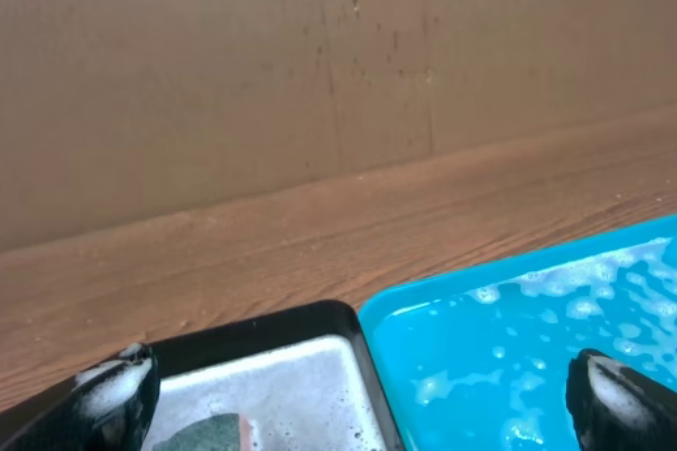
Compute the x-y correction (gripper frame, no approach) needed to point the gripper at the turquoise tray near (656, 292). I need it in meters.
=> 0.237 meters right; 0.132 meters down
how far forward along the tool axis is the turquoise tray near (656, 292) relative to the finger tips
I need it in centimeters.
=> 20.9 centimeters
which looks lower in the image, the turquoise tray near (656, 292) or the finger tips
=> the finger tips
